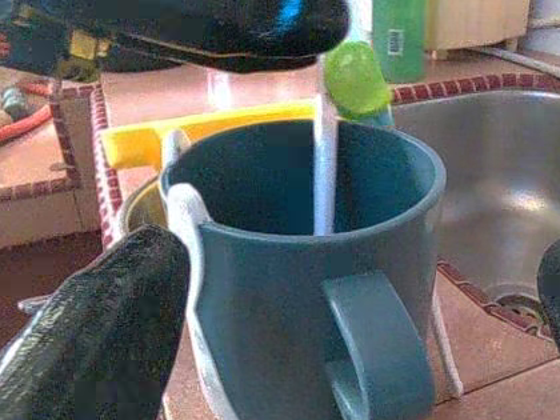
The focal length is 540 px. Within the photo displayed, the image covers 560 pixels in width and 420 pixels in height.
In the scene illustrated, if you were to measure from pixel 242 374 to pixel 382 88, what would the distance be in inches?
5.49

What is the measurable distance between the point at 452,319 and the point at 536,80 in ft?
1.452

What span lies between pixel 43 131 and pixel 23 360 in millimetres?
887

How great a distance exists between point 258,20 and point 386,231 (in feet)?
0.193

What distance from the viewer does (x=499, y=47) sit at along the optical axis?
2.178 feet

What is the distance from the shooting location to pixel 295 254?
0.401 feet

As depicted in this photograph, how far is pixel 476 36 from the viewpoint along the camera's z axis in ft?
2.047

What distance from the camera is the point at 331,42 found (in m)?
0.140

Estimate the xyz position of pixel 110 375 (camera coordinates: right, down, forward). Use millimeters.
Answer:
(-21, 21, 68)

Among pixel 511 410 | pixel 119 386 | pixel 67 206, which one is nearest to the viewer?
pixel 119 386

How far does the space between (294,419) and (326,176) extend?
0.251ft

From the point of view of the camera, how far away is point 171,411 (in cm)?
20.1

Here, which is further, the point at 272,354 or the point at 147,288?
the point at 272,354

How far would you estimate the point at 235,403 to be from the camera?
15.7 centimetres

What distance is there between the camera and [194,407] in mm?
202

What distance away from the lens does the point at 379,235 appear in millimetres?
125

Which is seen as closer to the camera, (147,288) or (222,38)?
(147,288)

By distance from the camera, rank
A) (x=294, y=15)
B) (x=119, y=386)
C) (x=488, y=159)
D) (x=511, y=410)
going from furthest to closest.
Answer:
(x=488, y=159), (x=511, y=410), (x=294, y=15), (x=119, y=386)

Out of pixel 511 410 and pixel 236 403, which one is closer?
pixel 236 403

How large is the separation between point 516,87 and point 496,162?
0.278 feet

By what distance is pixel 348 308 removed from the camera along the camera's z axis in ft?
0.394

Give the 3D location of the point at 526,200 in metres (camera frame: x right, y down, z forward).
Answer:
(0.281, -0.011, 0.591)

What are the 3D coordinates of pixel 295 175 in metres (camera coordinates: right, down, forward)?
(0.006, -0.013, 0.198)
